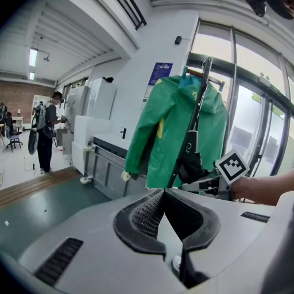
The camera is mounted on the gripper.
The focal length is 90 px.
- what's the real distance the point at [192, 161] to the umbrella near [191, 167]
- 2.2 cm
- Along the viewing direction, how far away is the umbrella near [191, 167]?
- 25.7 cm
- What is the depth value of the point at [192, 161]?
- 26.1 cm
